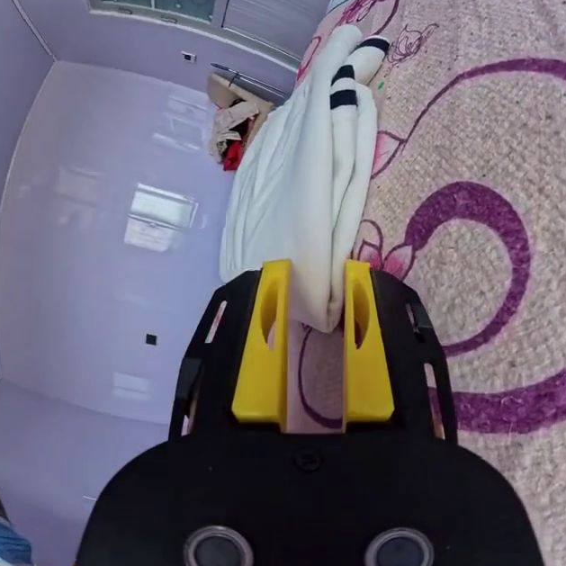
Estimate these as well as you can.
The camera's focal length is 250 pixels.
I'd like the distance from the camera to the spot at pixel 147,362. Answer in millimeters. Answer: 2510 millimeters
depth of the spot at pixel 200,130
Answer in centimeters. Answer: 208 centimeters
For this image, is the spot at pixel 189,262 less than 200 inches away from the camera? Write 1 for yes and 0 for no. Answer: 1
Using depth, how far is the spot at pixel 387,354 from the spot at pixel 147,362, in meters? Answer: 2.99 meters
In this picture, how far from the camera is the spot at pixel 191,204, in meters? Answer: 2.26 meters
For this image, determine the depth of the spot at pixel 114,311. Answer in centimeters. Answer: 234 centimeters
